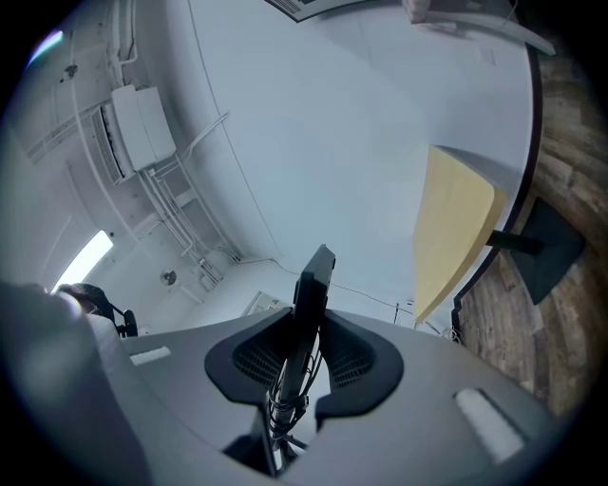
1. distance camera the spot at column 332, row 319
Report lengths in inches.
3 in
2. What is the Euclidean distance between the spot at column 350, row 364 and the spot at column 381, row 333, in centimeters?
3 cm
